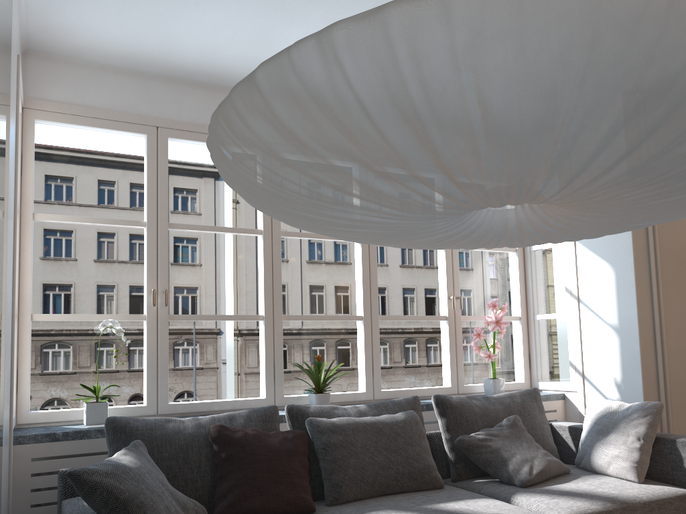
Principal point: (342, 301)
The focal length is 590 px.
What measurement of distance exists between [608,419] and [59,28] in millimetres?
3542

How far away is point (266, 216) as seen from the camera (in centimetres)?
368

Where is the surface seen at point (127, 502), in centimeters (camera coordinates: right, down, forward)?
(-78, 73, 216)

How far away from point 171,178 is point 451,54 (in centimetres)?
5955

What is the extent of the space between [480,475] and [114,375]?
56.5 meters

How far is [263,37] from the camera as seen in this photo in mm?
3078

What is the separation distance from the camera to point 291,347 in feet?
176

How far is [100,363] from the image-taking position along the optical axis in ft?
180

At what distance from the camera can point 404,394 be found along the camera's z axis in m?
4.01

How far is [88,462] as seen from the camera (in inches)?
111

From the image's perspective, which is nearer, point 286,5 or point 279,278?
point 286,5

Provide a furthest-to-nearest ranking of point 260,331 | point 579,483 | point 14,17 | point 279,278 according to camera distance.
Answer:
1. point 260,331
2. point 279,278
3. point 579,483
4. point 14,17

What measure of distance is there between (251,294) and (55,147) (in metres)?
23.0

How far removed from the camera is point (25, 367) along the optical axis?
3.01 m

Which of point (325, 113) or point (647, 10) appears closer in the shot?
point (647, 10)

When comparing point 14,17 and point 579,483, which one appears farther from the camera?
point 579,483

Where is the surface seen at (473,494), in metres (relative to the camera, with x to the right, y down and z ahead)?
(0.64, 0.95, 2.91)

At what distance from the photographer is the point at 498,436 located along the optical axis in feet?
10.8

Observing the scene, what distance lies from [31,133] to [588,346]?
12.0 feet

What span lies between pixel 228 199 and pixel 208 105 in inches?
1012

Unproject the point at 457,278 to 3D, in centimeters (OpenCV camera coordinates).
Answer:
(83, -17, 430)

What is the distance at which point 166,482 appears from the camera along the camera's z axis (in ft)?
7.96

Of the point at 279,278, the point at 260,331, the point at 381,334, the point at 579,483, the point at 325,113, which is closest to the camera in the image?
the point at 325,113
